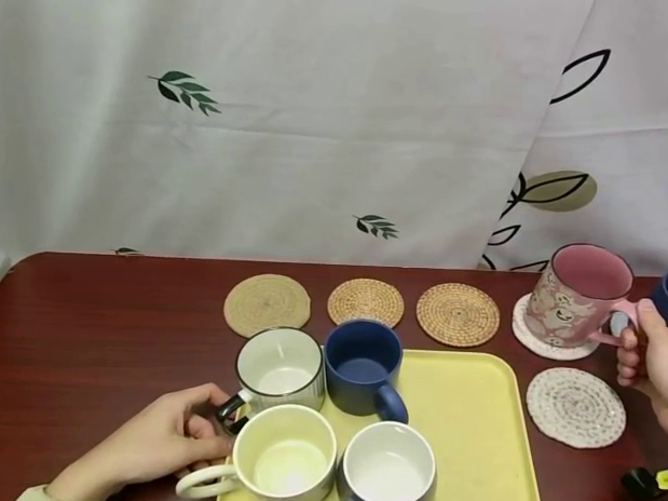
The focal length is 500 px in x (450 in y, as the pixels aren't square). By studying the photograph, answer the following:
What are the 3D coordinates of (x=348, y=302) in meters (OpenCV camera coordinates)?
(0.019, 0.075, 0.643)

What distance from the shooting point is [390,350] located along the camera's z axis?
0.511 m

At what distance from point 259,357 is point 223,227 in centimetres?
22.8

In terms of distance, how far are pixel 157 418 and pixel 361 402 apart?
0.672 ft

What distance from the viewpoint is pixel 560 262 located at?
20.81 inches

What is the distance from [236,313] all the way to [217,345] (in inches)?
2.06

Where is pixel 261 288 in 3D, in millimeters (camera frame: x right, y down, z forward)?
(-95, 55, 655)

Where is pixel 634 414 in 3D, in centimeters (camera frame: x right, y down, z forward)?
(32.6, 19.7, 51.9)

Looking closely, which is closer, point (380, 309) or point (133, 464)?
point (133, 464)

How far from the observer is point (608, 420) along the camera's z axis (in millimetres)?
519

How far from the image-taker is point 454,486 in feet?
1.577

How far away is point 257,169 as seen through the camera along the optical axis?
0.566 metres

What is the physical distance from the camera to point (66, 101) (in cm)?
50.6

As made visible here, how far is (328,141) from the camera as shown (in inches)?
20.83

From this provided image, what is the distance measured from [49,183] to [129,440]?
0.345 meters

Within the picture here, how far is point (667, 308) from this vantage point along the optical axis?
530 mm

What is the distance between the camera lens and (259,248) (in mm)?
684

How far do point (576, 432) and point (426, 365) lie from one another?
174 millimetres

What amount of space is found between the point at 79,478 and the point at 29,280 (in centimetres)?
36.7
